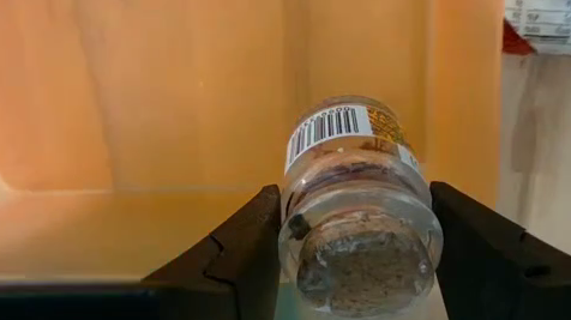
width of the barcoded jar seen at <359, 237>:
35 mm
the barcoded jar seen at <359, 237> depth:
79 mm
